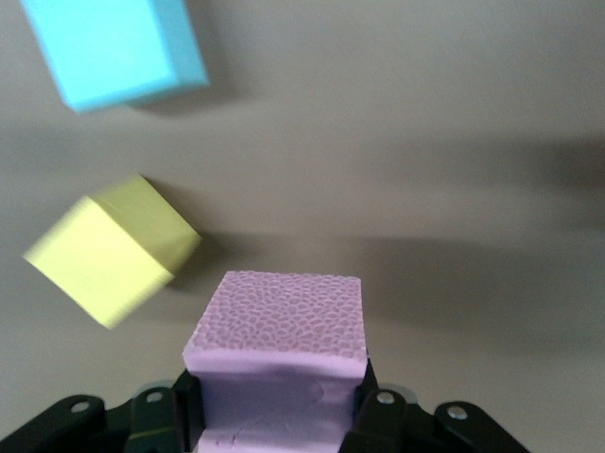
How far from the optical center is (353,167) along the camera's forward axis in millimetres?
261

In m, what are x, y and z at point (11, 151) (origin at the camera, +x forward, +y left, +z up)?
(0.269, 0.202, 0.052)

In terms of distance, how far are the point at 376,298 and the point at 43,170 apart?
0.844 ft

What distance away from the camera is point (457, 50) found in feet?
0.766

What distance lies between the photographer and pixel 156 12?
18.5 cm

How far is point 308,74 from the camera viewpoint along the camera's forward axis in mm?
243

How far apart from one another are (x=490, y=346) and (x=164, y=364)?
0.879 feet

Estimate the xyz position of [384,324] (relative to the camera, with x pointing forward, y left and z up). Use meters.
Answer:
(0.301, -0.064, -0.077)

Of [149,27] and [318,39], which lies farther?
[318,39]

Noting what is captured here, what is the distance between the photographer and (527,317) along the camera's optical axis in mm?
294

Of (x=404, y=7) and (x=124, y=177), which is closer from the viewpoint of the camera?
(x=404, y=7)

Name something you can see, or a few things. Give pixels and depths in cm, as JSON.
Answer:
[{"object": "light blue block", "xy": [110, 39], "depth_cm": 18.7}, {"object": "pink block", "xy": [277, 368], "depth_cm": 12.5}]

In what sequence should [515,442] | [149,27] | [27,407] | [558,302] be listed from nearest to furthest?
1. [515,442]
2. [149,27]
3. [558,302]
4. [27,407]

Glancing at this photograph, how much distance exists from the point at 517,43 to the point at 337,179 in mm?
136

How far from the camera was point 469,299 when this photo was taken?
0.291 m

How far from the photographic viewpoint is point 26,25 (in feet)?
0.793

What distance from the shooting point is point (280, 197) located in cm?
27.1

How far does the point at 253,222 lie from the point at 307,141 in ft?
0.227
